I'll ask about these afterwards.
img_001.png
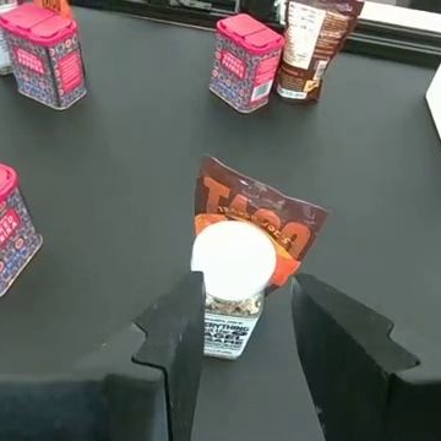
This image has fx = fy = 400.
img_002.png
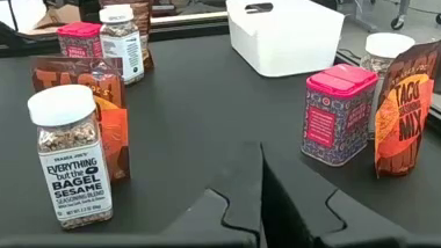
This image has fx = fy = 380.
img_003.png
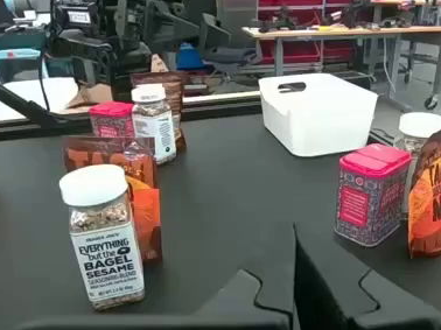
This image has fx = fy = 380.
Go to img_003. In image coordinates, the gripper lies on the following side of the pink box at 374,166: left.
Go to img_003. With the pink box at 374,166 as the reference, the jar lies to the left in the picture.
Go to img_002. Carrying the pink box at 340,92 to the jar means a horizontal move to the left in the frame.
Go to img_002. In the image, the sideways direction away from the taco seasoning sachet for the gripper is left.
